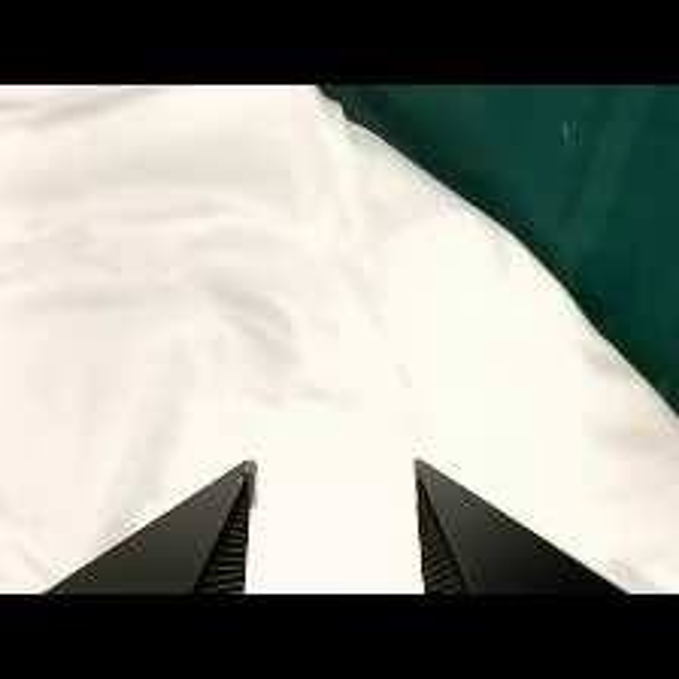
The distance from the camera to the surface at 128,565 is 4.4 in.
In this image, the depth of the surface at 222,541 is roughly 5.4 in.
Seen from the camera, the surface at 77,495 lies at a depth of 13.7 in.
